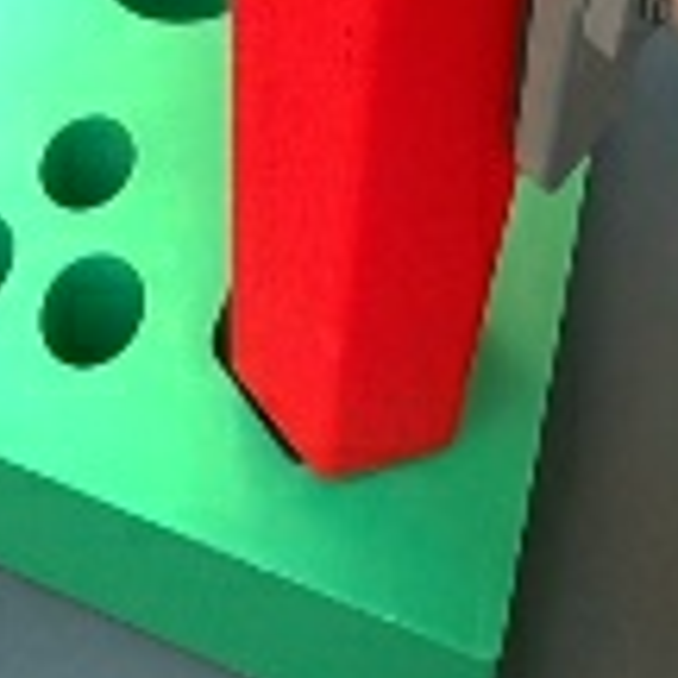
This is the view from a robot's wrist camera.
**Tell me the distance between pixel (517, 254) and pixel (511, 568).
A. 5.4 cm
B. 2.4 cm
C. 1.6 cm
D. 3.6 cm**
A

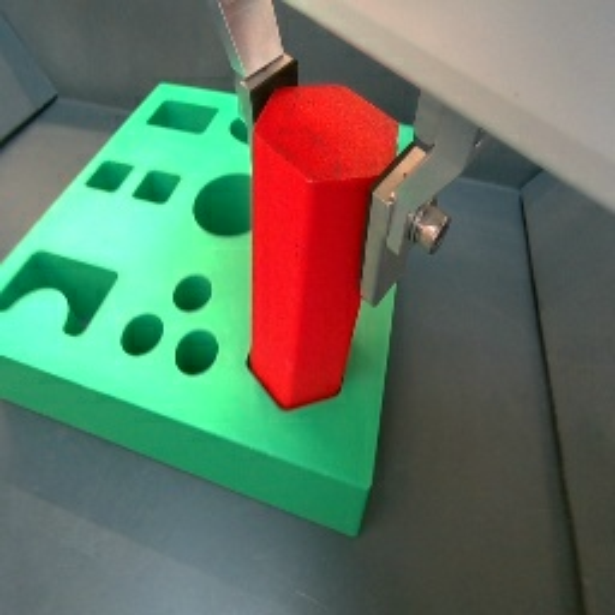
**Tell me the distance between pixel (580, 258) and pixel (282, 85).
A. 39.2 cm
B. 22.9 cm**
B

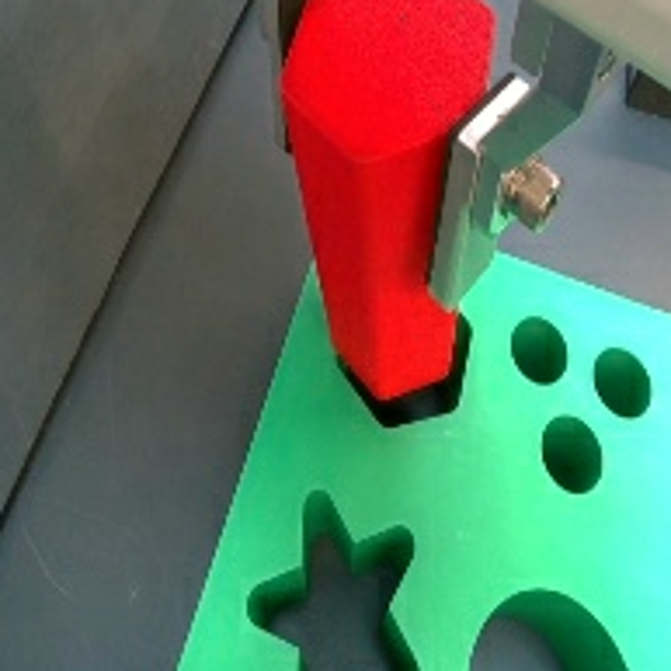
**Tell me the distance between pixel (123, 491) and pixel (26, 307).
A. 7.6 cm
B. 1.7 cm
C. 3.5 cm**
A

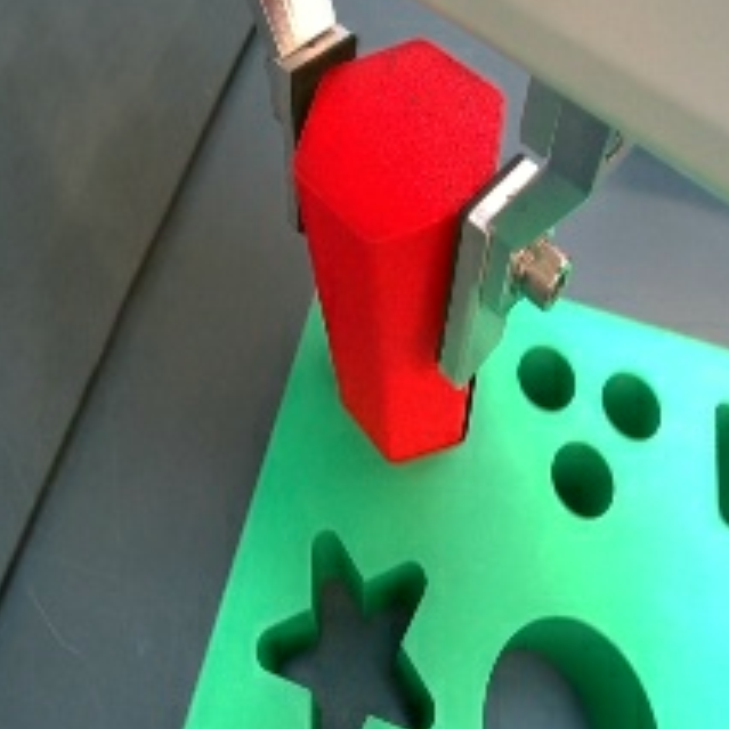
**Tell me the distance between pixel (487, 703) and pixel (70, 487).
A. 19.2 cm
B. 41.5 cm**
A

